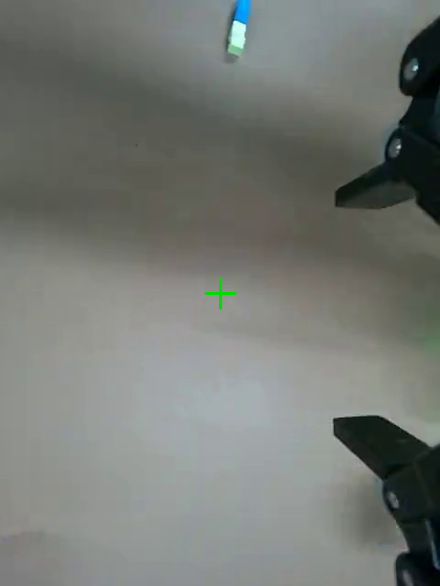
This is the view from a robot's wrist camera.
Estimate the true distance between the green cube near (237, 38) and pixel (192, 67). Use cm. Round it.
9 cm
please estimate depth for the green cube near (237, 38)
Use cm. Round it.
56 cm
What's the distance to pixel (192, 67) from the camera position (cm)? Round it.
55 cm
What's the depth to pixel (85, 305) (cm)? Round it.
50 cm
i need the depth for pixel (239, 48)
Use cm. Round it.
56 cm
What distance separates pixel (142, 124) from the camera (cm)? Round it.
52 cm
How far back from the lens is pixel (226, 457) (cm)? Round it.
55 cm
